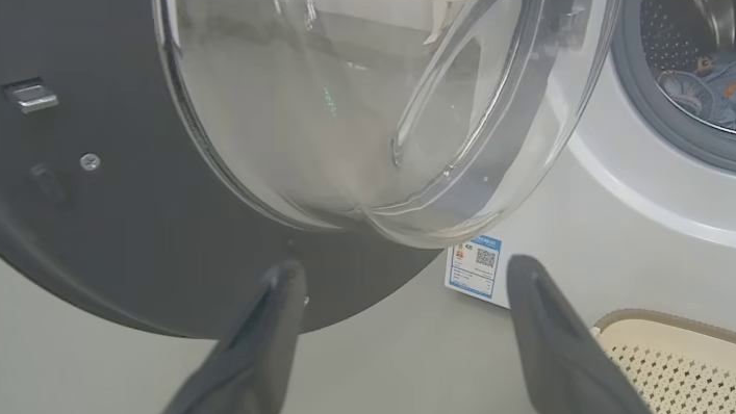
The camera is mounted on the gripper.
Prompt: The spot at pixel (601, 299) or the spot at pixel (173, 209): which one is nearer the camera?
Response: spot at pixel (173, 209)

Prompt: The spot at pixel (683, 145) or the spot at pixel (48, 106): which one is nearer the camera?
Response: spot at pixel (48, 106)

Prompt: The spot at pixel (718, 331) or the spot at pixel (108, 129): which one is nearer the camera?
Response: spot at pixel (108, 129)

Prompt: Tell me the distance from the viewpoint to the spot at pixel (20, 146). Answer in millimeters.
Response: 197

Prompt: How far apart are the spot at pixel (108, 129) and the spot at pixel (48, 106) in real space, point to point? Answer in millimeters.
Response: 23

